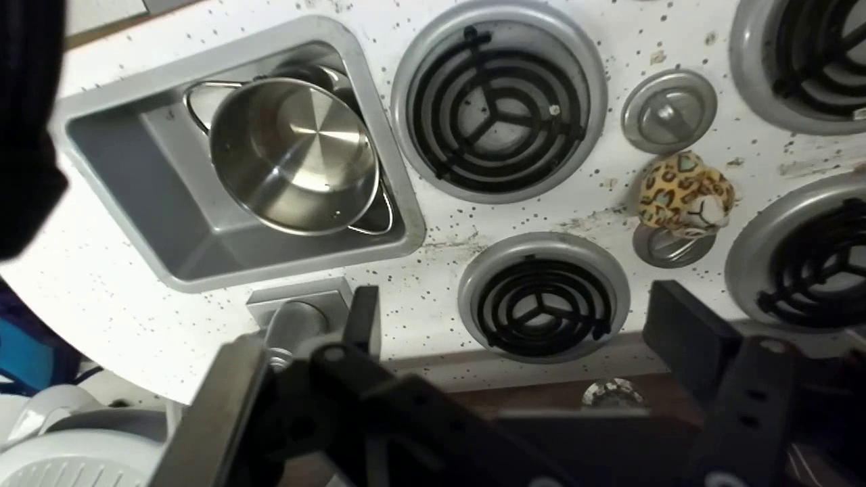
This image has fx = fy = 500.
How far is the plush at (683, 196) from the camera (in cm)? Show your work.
Physical size: about 5.5 cm
Edge pixels: (671, 234), (698, 155)
Size in pixels = sqrt((698 - 671)^2 + (234 - 155)^2) = 83 px
Depth = focal length * physical size / size in pixels = 500 * 5.5 / 83 = 33.1 cm
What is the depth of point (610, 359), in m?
0.435
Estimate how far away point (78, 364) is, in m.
1.276
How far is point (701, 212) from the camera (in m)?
0.308
